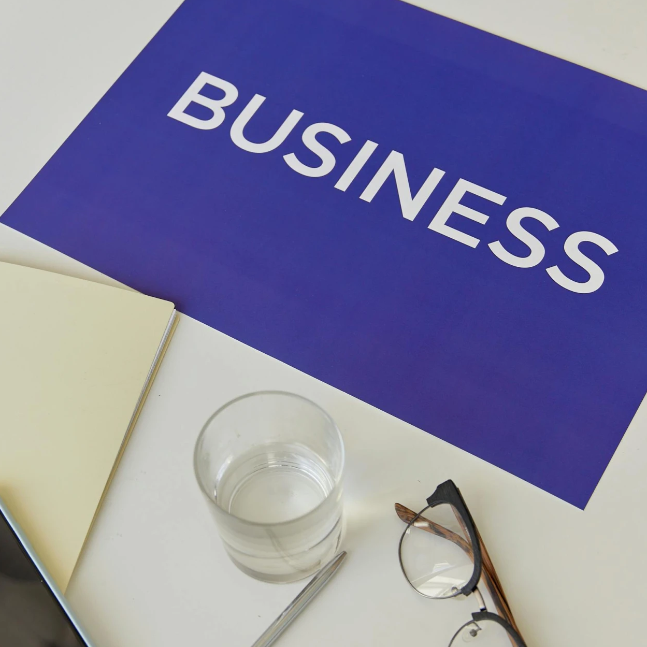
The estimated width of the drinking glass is 2.8 inches.
